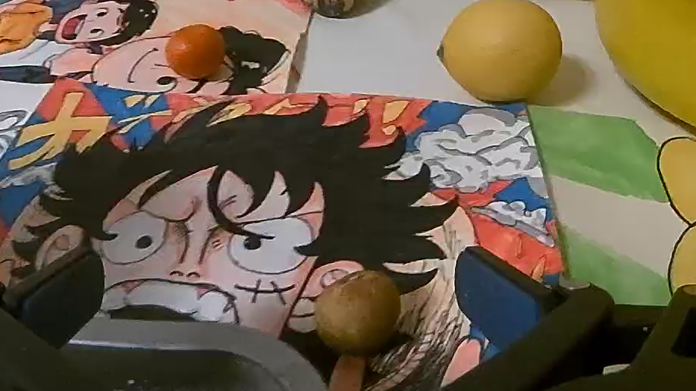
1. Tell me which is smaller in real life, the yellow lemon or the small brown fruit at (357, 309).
the small brown fruit
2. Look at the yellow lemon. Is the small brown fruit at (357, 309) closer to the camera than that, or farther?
closer
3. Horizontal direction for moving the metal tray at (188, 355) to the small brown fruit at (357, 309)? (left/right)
right
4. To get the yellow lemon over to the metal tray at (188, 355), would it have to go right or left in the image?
left
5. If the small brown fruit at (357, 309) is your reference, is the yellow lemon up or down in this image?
up
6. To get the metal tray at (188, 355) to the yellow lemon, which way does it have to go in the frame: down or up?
up
